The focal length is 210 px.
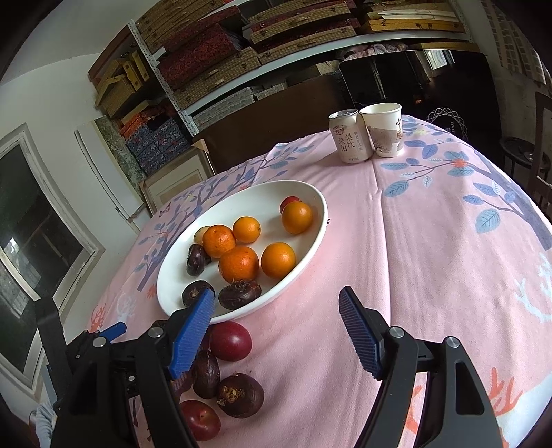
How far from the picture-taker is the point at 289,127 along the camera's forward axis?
1020mm

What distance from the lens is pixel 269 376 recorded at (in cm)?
15.2

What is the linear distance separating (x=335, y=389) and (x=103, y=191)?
1.617 metres

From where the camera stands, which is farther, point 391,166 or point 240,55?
point 240,55

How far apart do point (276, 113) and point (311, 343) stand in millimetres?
1103

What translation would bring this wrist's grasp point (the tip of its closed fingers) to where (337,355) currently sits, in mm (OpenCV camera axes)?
(46, 57, 13)

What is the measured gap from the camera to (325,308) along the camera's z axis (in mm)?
180

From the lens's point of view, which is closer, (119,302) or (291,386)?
(291,386)

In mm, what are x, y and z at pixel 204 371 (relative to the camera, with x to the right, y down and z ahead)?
(-60, 112, 141)

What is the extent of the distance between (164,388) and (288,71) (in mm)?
1450

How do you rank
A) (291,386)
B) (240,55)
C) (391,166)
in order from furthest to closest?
(240,55)
(391,166)
(291,386)

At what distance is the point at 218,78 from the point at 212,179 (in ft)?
2.420

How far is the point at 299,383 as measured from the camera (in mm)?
137

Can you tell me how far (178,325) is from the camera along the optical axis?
0.078 meters

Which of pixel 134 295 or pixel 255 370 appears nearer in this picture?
pixel 255 370

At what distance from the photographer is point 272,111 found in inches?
38.75

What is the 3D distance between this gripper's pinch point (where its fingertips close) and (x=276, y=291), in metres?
0.044

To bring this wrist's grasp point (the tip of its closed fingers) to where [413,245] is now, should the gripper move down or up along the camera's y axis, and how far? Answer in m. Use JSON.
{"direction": "up", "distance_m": 0.026}

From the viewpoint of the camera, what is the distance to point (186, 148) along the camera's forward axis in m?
1.255

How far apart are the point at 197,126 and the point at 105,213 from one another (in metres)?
0.850

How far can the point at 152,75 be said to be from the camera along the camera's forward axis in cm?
90.5

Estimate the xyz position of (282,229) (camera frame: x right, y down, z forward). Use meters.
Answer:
(0.006, -0.008, 0.283)

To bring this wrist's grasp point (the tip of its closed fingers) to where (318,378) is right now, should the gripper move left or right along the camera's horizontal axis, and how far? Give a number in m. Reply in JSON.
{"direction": "right", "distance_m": 0.030}

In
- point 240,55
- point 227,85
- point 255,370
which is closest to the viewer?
point 255,370

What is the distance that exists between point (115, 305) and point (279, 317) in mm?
383

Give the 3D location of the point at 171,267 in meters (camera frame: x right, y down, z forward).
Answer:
(-0.166, 0.051, 0.300)

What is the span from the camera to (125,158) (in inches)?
49.04
